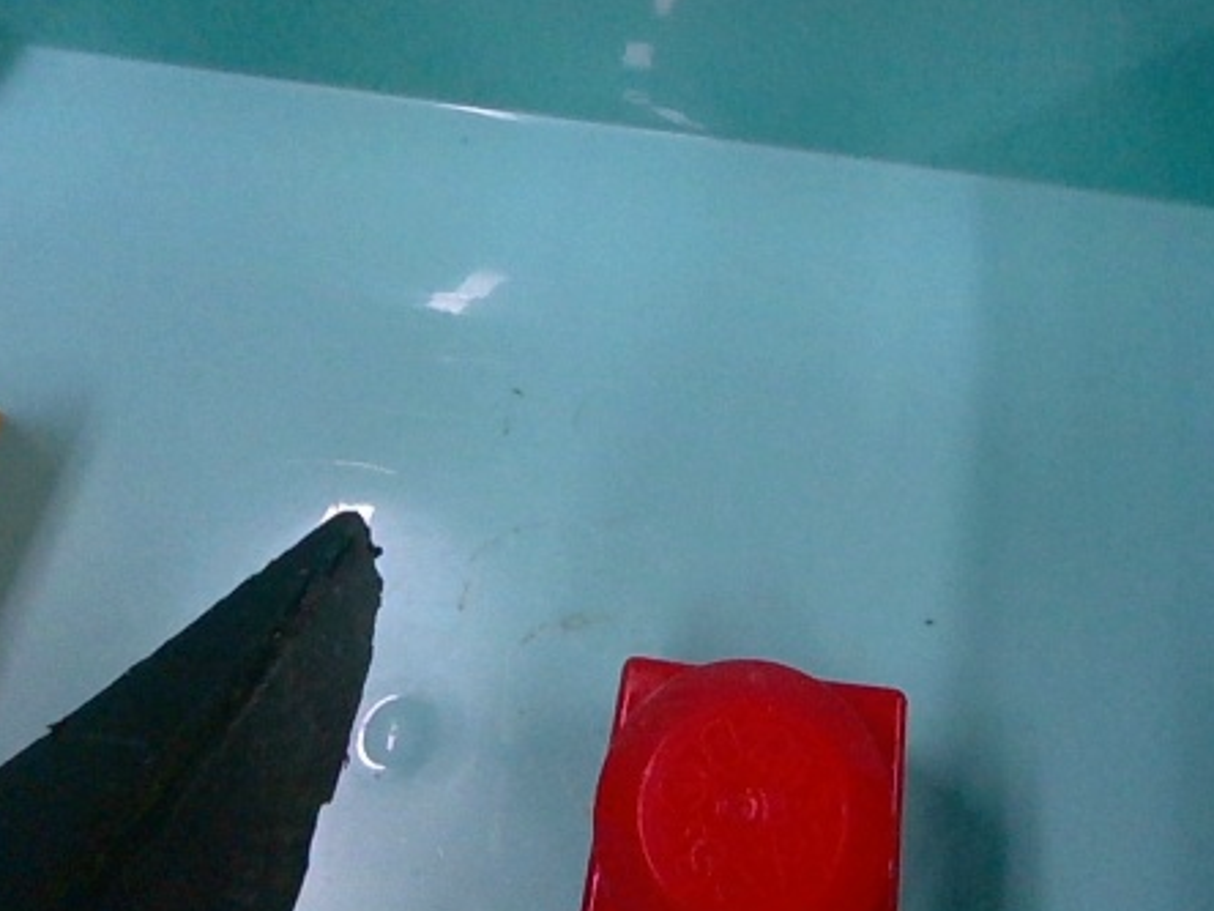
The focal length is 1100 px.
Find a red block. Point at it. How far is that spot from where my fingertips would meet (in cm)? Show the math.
Where the fingertips would meet: pixel (826, 560), depth ≈ 10.1 cm
Red block: pixel (742, 805), depth ≈ 9.3 cm
Ahead = object depth − fingertip depth = 9.3 − 10.1 = -0.8 cm
Right of the fingertips ≈ -0.8 cm
Down from the fingertips ≈ 1.9 cm
Distance = √(ahead² + right² + down²) = √((-0.8)² + (-0.8)² + 1.9²) = 2.2 cm
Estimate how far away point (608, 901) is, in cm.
9.6
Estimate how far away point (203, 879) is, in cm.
7.5
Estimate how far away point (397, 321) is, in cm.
18.3
